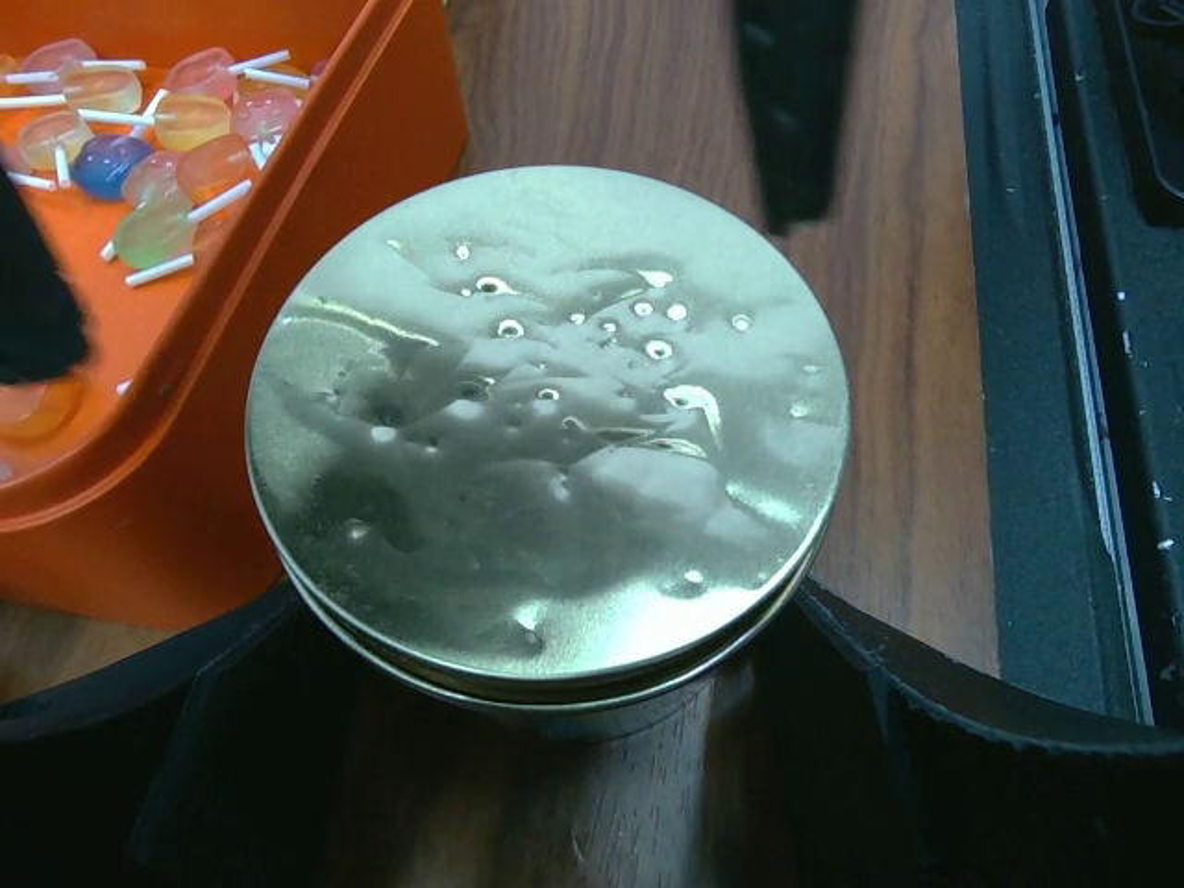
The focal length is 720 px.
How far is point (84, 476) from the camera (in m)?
0.11
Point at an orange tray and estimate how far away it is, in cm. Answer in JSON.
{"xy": [130, 522], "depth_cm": 11.6}
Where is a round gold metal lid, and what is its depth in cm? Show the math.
Pixel: (548, 411)
Edge pixels: (248, 424), (848, 424)
Span in the image = 848 - 248 = 600 px
Real span ≈ 7.9 cm
Depth = focal length × real span / span in the image = 720 × 7.9 / 600 = 9.5 cm
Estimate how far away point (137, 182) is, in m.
0.21
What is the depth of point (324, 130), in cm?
15.1
